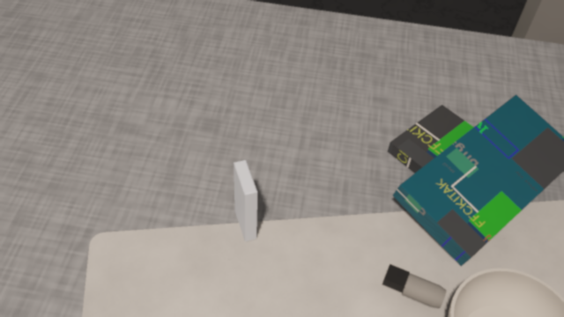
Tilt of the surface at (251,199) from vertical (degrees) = 0
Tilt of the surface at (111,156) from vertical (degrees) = 90
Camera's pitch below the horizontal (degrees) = 50
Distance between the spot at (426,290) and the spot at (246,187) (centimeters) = 15.9
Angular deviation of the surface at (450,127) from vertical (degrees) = 90
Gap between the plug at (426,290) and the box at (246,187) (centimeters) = 10.9
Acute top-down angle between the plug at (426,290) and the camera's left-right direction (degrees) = 24
